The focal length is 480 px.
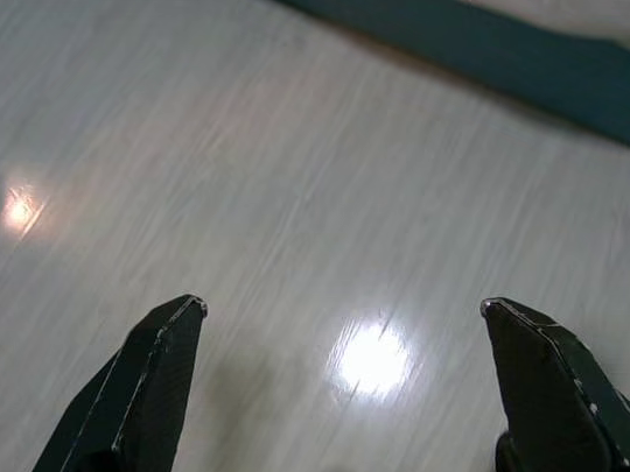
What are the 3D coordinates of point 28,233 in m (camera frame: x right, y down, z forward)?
(-0.433, -0.003, 0.717)

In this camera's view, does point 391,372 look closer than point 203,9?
Yes

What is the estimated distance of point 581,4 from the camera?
503 mm

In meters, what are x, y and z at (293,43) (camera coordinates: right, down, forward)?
(-0.037, -0.332, 0.829)

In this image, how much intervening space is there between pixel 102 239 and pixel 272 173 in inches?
10.70

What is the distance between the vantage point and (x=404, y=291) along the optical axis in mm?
663

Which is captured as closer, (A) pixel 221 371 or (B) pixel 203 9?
(A) pixel 221 371

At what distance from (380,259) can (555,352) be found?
597 mm

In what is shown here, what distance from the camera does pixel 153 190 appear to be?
2.404 feet

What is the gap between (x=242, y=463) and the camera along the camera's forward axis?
2.026 ft

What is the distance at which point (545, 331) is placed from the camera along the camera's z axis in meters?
0.085

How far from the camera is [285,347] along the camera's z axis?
65.6cm

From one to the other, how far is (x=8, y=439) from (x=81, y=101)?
1.769ft

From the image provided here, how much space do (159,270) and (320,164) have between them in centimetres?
28.5

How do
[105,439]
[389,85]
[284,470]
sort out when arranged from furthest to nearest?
[389,85] → [284,470] → [105,439]

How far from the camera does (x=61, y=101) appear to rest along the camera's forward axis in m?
0.825

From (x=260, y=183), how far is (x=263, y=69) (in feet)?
0.725

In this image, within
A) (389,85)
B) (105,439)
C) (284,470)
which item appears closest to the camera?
(105,439)

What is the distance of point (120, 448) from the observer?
0.213 ft

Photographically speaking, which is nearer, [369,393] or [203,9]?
[369,393]

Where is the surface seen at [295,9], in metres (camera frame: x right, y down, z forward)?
(-0.034, -0.402, 0.856)

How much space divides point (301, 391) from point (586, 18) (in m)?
0.558

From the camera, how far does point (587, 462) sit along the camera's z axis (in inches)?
2.68
